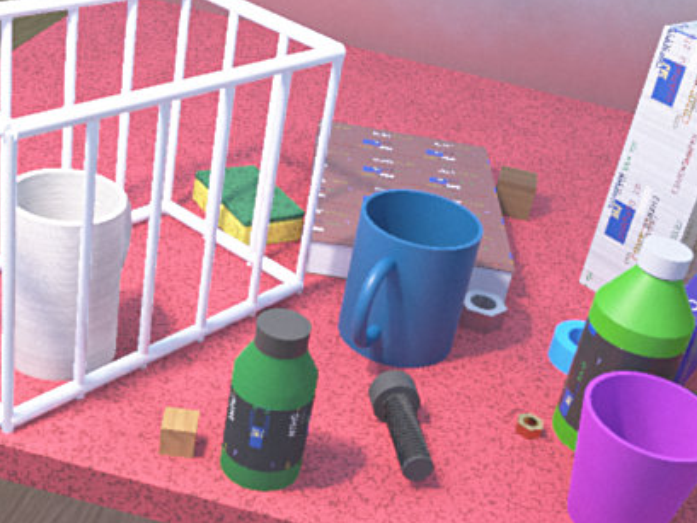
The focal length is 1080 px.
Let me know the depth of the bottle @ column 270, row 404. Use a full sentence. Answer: Along the camera's viewing axis, the bottle @ column 270, row 404 is 57.9 centimeters out.
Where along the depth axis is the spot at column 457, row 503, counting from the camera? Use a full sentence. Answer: The photo places the spot at column 457, row 503 at a depth of 63.0 centimeters.
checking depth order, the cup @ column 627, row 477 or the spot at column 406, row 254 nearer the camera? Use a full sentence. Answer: Measured from the camera, the closer of the cup @ column 627, row 477 and the spot at column 406, row 254 is the cup @ column 627, row 477.
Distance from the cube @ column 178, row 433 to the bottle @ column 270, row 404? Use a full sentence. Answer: A straight line from the bottle @ column 270, row 404 to the cube @ column 178, row 433 would be 6.9 centimeters long.
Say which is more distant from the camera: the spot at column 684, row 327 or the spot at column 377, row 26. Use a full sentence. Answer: Comparing the spot at column 377, row 26 and the spot at column 684, row 327, the more distant object is the spot at column 377, row 26.
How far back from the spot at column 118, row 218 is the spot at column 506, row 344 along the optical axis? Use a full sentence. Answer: The range offset of the spot at column 506, row 344 beyond the spot at column 118, row 218 is 15.6 centimeters.
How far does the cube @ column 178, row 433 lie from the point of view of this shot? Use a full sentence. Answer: The z-distance from the camera to the cube @ column 178, row 433 is 61.5 centimeters.
